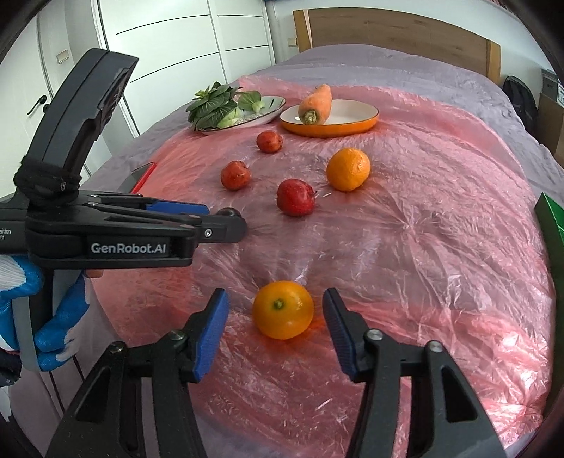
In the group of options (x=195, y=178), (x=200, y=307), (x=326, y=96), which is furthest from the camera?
(x=326, y=96)

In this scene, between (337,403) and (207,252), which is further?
(207,252)

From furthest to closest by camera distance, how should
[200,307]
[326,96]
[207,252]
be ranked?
[326,96], [207,252], [200,307]

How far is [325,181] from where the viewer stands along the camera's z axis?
8.24 inches

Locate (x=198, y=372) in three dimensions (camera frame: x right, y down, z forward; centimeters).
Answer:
(-2.7, 4.8, 6.2)

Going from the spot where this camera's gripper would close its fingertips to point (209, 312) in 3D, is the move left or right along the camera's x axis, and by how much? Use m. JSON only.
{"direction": "left", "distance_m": 0.032}

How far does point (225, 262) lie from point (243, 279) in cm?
2.2

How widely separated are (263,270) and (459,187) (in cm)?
21.1

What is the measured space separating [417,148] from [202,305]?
0.288 m

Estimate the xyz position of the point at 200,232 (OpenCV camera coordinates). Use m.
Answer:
(-0.046, -0.002, 0.126)

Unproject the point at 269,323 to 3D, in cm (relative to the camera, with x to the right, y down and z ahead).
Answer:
(-0.3, 4.8, 11.2)

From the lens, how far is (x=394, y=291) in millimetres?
117

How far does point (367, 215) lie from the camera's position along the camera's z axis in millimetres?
166

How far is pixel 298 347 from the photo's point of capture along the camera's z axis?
11.1cm

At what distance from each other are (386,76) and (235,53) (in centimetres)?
105.4

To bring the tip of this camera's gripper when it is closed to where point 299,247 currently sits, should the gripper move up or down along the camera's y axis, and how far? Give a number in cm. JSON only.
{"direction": "up", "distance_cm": 2.8}

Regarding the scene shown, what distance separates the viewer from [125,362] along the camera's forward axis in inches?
2.20

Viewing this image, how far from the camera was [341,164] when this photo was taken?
0.596 ft

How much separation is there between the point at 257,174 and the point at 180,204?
100 mm

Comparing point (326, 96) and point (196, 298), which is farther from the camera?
point (326, 96)

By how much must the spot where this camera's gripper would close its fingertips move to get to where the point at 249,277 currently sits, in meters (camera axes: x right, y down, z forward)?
(-0.020, -0.007, 0.021)

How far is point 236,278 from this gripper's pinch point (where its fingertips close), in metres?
0.037

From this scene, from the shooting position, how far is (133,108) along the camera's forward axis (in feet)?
2.347

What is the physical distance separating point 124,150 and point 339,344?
2.162 ft

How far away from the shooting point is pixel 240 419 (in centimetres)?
8.5

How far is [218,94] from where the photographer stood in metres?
0.325

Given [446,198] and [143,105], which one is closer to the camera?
[446,198]
